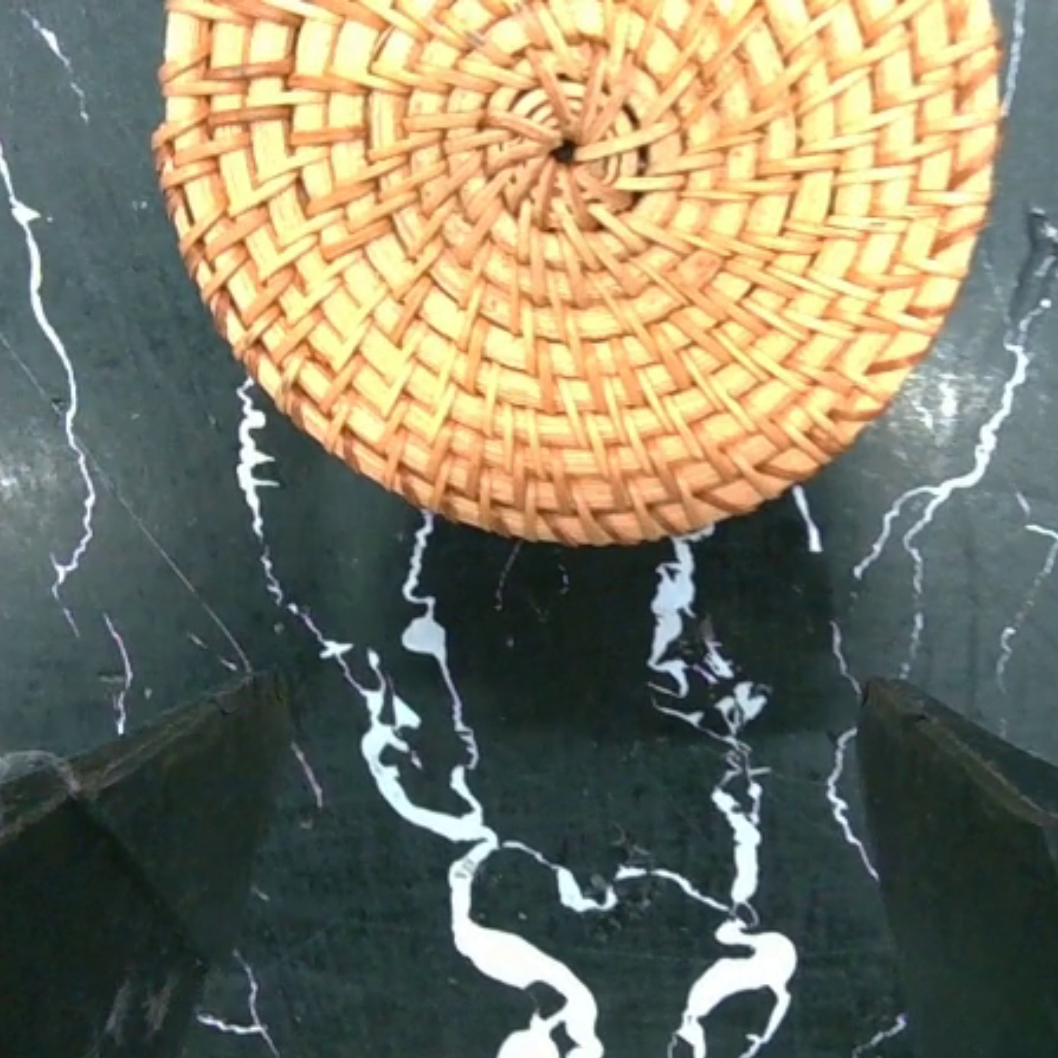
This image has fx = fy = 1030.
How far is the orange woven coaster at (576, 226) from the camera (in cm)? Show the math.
Physical size ≈ 10.3 cm
Edges: (190, 272), (964, 272)
Apparent size = 964 − 190 = 774 px
Distance from the camera = focal length × physical size / apparent size = 1030 × 10.3 / 774 = 13.7 cm
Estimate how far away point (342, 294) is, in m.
0.139
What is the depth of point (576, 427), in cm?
14.4
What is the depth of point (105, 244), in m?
0.141
